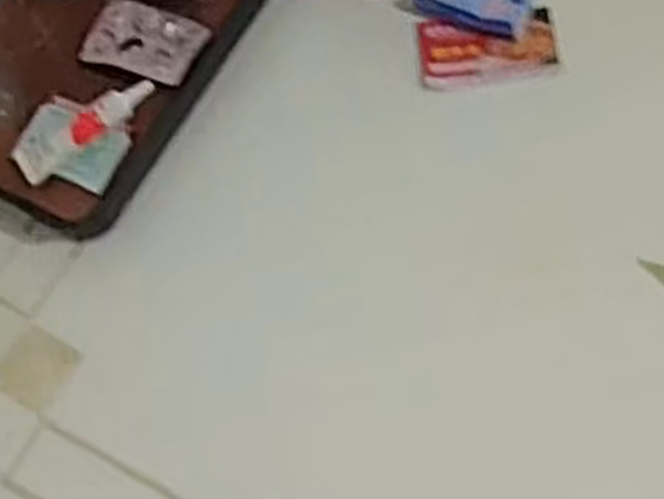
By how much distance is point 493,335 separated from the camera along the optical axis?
0.655 metres

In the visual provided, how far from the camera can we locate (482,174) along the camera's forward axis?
0.681 m

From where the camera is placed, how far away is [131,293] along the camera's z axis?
0.673 meters

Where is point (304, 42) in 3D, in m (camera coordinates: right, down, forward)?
(-0.018, -0.141, 0.722)

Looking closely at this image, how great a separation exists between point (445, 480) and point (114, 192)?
26.8 centimetres

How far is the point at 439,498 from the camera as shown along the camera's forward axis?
0.634 m

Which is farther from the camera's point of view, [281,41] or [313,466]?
[281,41]

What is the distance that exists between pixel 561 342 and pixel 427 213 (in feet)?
0.377

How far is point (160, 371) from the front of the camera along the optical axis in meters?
0.655

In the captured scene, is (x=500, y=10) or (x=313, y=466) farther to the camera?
(x=500, y=10)

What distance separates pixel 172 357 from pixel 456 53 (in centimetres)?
27.4

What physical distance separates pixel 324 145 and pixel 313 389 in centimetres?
15.7

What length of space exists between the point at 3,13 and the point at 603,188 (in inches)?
16.64

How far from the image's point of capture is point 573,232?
65.6 centimetres

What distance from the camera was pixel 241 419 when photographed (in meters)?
0.648

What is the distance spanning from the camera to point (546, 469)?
632mm

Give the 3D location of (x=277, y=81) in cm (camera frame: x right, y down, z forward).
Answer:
(-3.7, -11.2, 71.1)

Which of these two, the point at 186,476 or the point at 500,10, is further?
the point at 500,10

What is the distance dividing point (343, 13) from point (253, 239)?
17.4 centimetres

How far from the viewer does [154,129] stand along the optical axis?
2.289ft

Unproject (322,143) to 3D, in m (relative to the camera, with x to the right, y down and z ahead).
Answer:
(-0.006, -0.068, 0.692)
